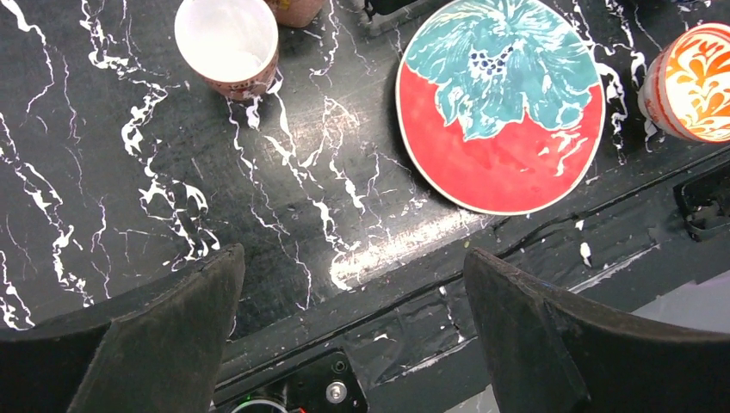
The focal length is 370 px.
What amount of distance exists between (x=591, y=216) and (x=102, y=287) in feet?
1.616

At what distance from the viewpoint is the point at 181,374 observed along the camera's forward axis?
9.7 centimetres

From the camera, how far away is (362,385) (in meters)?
0.363

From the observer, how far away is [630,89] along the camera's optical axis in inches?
16.07

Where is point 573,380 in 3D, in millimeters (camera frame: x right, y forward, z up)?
(44, 74, -34)

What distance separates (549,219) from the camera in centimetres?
40.0

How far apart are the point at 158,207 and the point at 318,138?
0.156m

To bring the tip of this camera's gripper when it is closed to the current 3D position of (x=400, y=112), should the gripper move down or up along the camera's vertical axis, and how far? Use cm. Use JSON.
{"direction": "up", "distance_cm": 10.6}

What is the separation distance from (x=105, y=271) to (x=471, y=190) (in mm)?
339

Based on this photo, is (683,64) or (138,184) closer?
(138,184)

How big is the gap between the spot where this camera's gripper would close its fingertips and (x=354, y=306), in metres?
0.227

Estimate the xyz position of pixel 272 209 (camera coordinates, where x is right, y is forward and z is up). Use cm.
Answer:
(-8.0, 34.6, 0.0)

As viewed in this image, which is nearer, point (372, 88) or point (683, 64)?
point (372, 88)

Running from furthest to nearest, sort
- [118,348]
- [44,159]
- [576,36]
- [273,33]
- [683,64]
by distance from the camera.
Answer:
[683,64] > [576,36] > [44,159] > [273,33] > [118,348]

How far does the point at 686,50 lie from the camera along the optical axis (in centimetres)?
37.9

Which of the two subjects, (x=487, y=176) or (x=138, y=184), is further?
(x=487, y=176)

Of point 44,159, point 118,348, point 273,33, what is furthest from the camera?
point 44,159

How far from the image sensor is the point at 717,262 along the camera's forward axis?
0.428 meters

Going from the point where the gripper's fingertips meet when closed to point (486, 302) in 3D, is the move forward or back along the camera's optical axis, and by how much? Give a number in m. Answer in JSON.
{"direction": "back", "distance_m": 0.026}

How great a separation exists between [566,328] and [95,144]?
375mm

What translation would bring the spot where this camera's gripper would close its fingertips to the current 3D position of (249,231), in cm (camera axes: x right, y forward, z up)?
(-9.8, 19.4, -0.2)

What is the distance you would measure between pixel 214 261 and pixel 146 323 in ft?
0.135

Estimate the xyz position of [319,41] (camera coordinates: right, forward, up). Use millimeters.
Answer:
(-36, 352, 160)

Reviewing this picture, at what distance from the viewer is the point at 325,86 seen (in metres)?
0.353

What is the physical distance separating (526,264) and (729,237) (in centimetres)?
25.9

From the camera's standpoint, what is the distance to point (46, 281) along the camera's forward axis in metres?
0.316

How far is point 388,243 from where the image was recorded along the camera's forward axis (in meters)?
0.365
